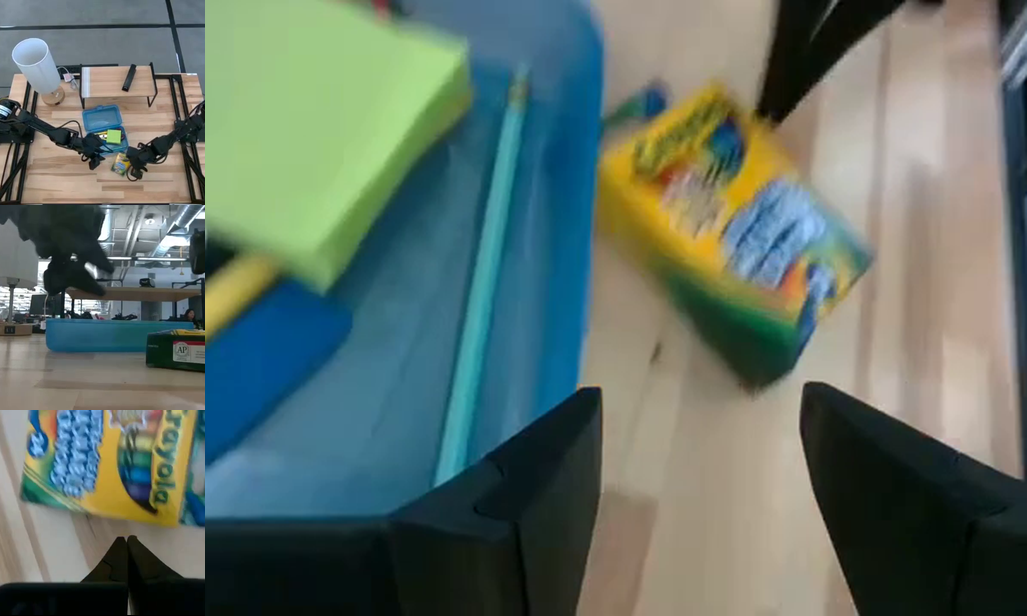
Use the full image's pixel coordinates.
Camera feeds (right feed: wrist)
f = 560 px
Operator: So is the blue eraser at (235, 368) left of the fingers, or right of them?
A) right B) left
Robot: B
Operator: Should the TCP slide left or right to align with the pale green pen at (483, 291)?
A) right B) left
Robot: B
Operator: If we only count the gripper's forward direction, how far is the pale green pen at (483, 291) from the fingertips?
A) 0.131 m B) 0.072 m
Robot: B
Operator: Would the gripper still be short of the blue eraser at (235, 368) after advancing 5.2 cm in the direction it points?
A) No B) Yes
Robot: A
